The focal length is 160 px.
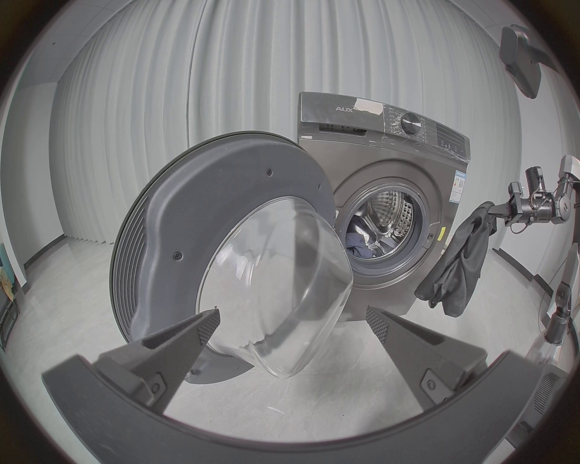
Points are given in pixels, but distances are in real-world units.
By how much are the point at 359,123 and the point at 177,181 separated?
39.9 centimetres

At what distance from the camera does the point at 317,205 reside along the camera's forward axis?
297 millimetres

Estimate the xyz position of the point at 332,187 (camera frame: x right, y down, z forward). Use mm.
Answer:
(114, -116, 400)

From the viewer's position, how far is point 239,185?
0.149 meters

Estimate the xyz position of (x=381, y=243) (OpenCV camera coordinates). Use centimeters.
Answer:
(48.0, 6.3, 75.2)

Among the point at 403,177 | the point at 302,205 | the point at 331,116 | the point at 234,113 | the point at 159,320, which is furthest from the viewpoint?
the point at 234,113

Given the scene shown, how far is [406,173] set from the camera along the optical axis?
14.61 inches

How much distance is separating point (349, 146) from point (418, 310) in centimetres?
91.6

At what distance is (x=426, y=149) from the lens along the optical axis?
32.2 cm

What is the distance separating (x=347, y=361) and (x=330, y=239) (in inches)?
22.20

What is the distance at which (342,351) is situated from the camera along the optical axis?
20.67 inches

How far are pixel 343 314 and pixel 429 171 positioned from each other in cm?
63.1

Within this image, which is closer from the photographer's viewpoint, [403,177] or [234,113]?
[403,177]

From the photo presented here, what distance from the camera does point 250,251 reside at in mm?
173

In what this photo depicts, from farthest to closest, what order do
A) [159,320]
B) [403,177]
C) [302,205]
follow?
[403,177]
[302,205]
[159,320]

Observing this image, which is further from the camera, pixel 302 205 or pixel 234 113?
pixel 234 113

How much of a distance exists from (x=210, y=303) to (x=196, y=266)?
0.050 m

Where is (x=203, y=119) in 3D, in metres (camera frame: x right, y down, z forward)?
(-0.503, -0.651, 0.721)

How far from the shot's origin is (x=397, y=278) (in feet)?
1.732

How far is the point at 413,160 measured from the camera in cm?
34.4

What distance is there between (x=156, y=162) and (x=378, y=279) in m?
1.404

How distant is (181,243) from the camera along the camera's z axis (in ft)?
0.383

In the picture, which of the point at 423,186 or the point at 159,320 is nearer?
the point at 159,320
